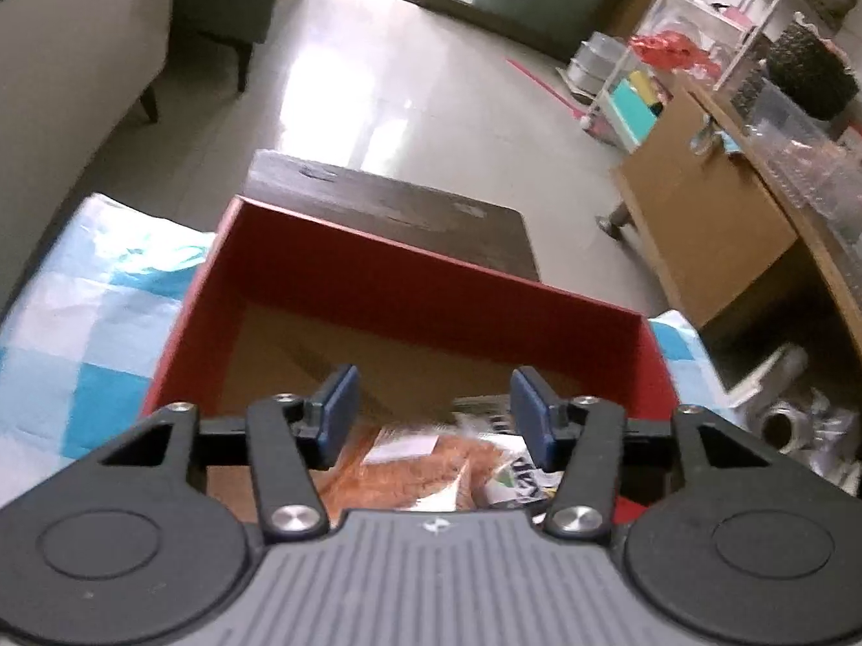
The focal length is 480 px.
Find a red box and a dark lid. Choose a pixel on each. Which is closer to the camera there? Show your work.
Red box: at (412, 280), depth ≈ 28.2 cm
Dark lid: at (392, 209), depth ≈ 42.5 cm
Depths: 28.2 < 42.5
Closer to the camera: red box
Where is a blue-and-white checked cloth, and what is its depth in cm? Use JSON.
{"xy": [63, 319], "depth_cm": 21.4}
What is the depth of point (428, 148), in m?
0.986
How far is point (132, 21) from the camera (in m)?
0.465
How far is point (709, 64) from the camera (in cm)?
91.6
